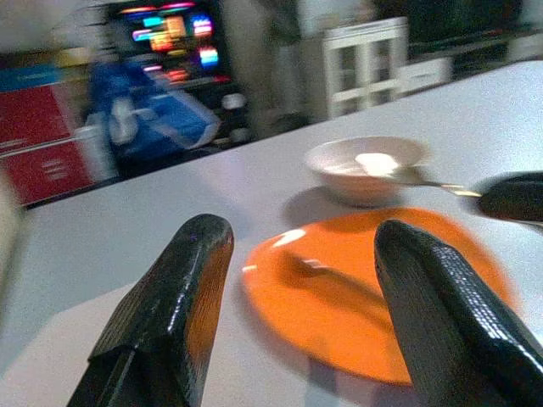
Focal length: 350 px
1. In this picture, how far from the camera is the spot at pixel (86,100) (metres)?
0.820
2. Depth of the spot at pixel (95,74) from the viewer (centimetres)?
80.1
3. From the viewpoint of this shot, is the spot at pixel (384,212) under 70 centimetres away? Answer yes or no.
Yes
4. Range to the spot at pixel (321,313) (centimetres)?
28.2
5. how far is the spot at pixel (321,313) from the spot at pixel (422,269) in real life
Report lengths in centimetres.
22.5
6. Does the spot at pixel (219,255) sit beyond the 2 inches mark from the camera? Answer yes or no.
Yes
